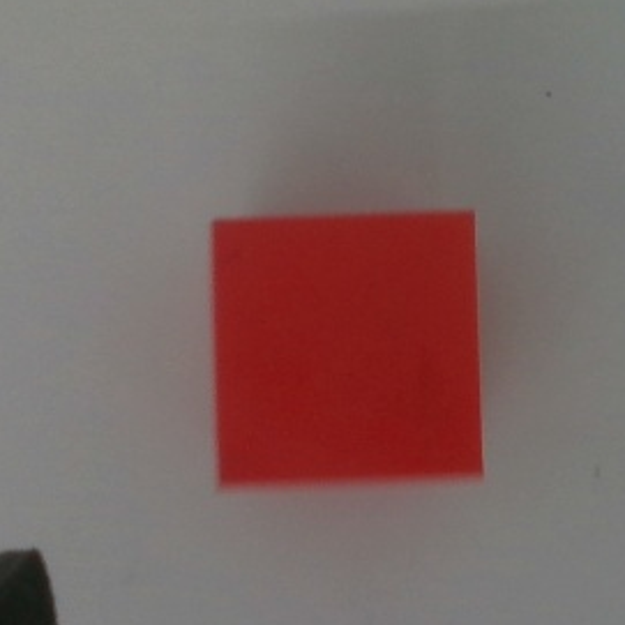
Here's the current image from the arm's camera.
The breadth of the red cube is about 0.049 m.
